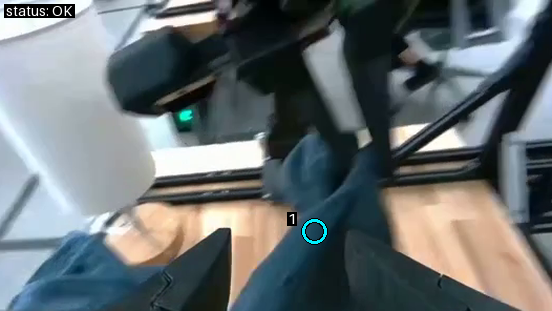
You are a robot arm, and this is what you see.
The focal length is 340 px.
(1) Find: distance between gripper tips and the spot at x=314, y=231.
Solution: roughly 1.3in
